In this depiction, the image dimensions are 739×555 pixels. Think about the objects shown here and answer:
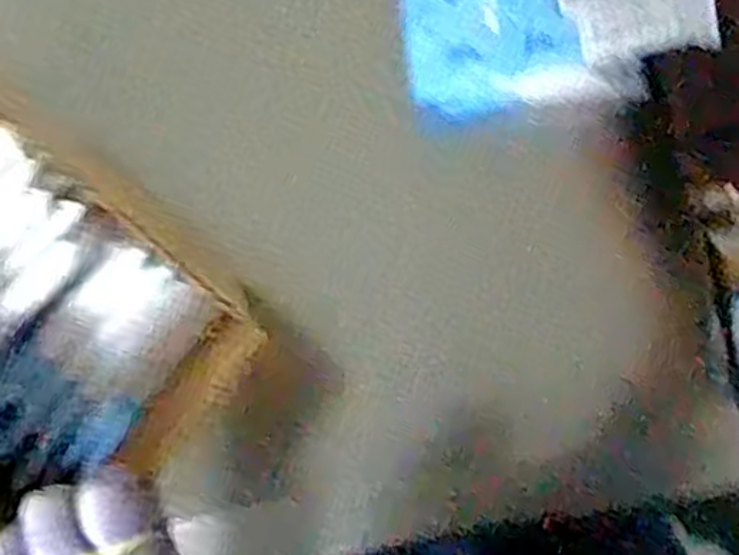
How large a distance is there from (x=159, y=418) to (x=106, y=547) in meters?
0.14

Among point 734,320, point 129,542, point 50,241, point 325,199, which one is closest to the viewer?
point 129,542

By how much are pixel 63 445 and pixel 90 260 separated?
94mm

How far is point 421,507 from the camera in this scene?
2.131 ft

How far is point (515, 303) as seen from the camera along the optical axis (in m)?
0.63

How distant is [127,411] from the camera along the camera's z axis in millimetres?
517

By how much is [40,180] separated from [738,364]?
1.375ft

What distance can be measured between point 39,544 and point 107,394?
127 millimetres

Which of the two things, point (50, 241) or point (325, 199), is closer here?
point (50, 241)

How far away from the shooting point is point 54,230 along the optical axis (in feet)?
1.63

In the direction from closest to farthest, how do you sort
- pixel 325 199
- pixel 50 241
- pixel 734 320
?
pixel 50 241 → pixel 734 320 → pixel 325 199

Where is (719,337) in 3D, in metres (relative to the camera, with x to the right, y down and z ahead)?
(0.230, 0.041, 0.577)

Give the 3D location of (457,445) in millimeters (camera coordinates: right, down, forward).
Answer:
(63, 114, 647)

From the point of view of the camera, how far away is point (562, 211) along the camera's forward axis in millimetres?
593

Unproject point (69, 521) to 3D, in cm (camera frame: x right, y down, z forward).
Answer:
(-11.3, 9.2, 39.6)

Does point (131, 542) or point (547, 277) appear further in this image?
point (547, 277)

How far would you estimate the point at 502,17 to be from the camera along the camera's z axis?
0.55m

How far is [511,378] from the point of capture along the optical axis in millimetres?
627

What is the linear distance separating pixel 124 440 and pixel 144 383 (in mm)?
30

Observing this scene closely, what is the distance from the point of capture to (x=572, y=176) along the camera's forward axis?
1.922ft

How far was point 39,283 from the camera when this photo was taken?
49.7 cm

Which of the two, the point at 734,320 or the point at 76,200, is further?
the point at 734,320

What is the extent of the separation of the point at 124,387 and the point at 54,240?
0.278 feet
